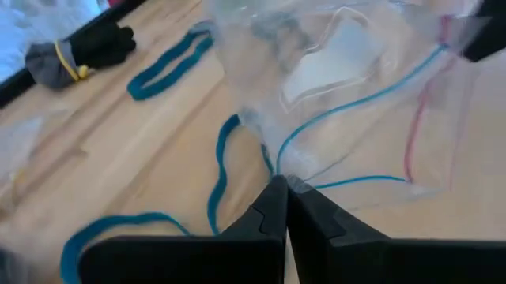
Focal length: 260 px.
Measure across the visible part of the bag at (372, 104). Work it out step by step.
Actual size ≈ 21.2 cm
Endpoints: (238, 104), (467, 104)
Size in pixels = 467 - 238 = 229 px
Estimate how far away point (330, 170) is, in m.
0.210
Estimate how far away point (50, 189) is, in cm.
25.9
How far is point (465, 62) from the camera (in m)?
0.250
